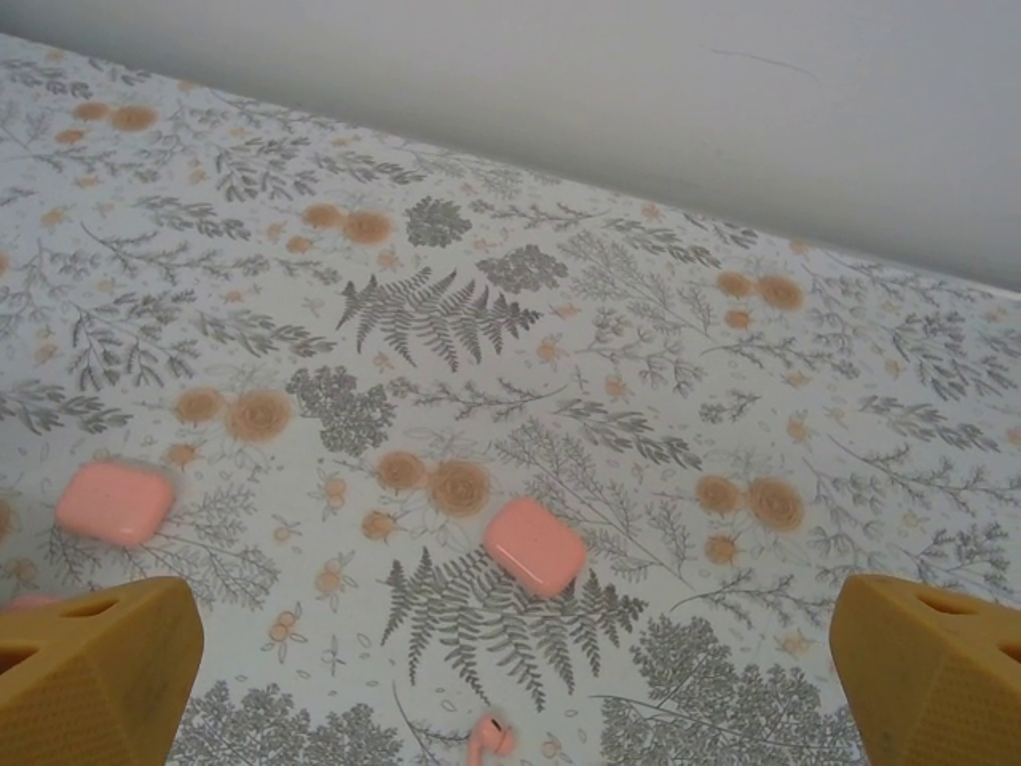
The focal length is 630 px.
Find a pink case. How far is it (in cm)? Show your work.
Pixel: (530, 541)
Endpoints: (498, 513), (571, 579)
Size in the image = √((571 − 498)² + (579 − 513)²) = 98 px
Actual size ≈ 5.9 cm
Depth = focal length × actual size ÷ size in the image = 630 × 5.9 ÷ 98 = 37.9 cm
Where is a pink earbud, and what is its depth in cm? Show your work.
Pixel: (490, 738)
Endpoints: (469, 740), (514, 740)
Size in the image = 514 − 469 = 45 px
Actual size ≈ 2.4 cm
Depth = focal length × actual size ÷ size in the image = 630 × 2.4 ÷ 45 = 33.6 cm
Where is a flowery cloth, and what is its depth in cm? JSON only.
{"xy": [367, 335], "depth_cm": 47.4}
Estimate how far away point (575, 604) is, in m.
0.38
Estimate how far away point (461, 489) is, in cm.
41.3
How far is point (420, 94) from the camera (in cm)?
61.4
